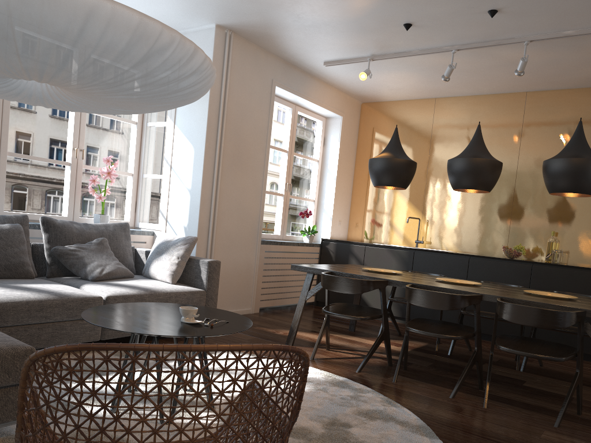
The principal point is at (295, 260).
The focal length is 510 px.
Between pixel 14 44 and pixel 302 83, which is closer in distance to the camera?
pixel 14 44

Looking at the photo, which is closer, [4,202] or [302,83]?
[302,83]

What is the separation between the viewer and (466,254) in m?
5.50

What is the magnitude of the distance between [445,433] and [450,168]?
2.11 m

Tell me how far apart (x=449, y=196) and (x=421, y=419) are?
159 inches

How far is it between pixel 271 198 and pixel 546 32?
1866 inches

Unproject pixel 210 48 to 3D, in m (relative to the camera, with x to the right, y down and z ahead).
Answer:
(-0.79, -1.98, 4.76)

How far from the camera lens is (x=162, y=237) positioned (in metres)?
4.46

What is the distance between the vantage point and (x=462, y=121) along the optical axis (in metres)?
6.23

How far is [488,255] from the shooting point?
5.79 m

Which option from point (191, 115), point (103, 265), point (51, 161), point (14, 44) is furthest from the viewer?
point (191, 115)

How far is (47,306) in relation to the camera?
312 centimetres

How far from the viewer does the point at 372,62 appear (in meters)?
5.35

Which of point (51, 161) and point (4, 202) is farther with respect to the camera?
point (4, 202)

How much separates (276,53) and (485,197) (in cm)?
293

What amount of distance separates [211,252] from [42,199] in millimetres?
49385

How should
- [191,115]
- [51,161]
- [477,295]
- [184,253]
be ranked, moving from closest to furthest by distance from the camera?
[477,295] → [184,253] → [51,161] → [191,115]

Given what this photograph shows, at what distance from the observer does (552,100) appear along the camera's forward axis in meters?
5.66

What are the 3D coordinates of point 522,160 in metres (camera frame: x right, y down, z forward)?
(2.59, -1.14, 5.84)

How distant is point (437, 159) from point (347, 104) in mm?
1400

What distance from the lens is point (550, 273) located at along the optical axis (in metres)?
5.03

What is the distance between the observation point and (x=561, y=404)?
338 cm

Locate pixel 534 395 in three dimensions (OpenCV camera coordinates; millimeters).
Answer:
(1649, 939, 3519)
